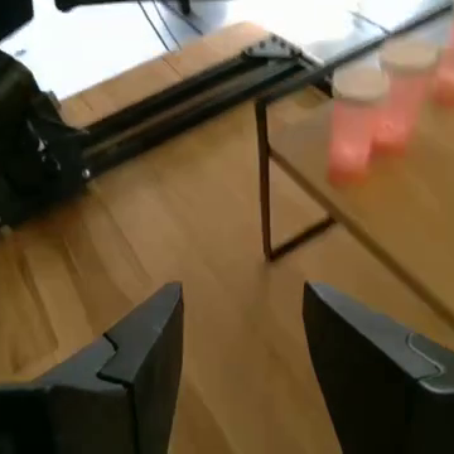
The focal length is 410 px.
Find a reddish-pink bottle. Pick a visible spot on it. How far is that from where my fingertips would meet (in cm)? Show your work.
Where the fingertips would meet: at (251, 298), depth ≈ 10.9 cm
Reddish-pink bottle: at (409, 56), depth ≈ 20.4 cm
Forward = object depth - fingertip depth = 20.4 - 10.9 = 9.5 cm
Right of the fingertips ≈ 8.8 cm
Down from the fingertips ≈ -10.5 cm
Distance = sqrt(forward^2 + right^2 + down^2) = sqrt(9.5^2 + 8.8^2 + (-10.5)^2) = 16.7 cm
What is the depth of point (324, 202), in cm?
24.0
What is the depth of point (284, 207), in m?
0.42
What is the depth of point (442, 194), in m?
0.23
